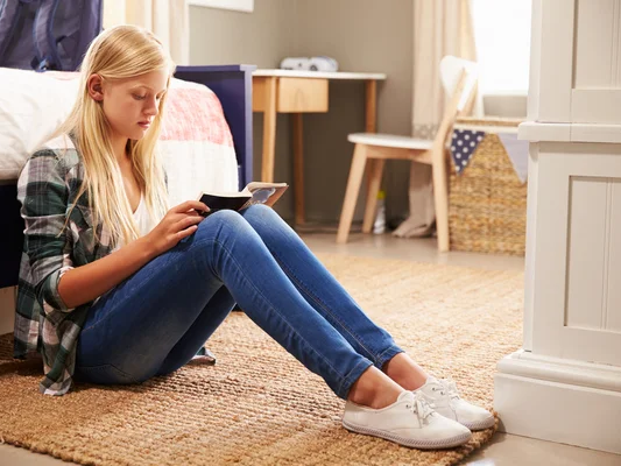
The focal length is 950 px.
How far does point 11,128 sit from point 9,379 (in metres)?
0.47

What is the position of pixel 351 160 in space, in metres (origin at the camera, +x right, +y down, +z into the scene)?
(0.19, -0.33, 4.37)

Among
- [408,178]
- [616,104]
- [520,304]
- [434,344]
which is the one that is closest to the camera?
[616,104]

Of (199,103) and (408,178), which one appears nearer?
(199,103)

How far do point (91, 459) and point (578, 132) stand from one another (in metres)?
0.86

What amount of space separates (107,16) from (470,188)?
1.47 m

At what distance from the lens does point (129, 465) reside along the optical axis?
52.1 inches

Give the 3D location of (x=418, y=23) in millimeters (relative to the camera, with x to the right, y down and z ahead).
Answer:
(457, -883, 4023)

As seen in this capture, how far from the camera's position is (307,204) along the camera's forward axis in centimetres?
453

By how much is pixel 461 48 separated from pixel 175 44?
122 centimetres

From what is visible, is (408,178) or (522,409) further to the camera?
(408,178)

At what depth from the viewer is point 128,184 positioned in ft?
5.65

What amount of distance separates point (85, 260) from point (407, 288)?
135cm

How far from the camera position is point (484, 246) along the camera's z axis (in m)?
3.61

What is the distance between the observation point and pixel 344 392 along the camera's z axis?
1406 millimetres

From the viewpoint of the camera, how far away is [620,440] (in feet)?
4.71

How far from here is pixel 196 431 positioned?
1475 mm

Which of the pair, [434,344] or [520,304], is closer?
[434,344]

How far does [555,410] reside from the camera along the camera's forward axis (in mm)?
1484

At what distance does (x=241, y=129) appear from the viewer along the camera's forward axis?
2.43 m

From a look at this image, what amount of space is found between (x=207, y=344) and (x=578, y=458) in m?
0.90

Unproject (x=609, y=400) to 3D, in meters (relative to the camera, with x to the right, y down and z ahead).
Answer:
(0.45, 0.25, 1.43)

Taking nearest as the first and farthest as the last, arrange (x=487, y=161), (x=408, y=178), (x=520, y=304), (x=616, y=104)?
(x=616, y=104) < (x=520, y=304) < (x=487, y=161) < (x=408, y=178)
